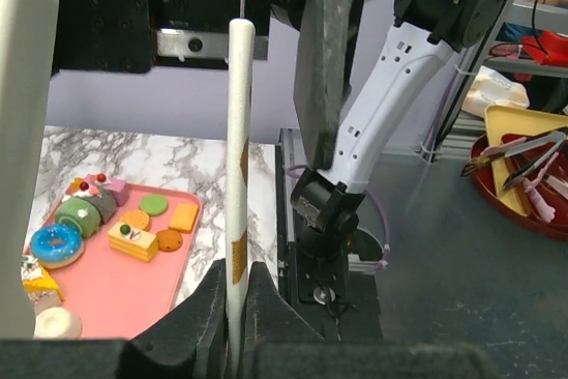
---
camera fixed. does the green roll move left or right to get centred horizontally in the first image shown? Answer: Right.
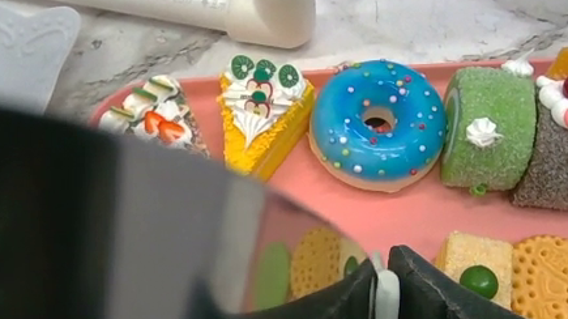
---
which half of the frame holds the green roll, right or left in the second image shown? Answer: Right.
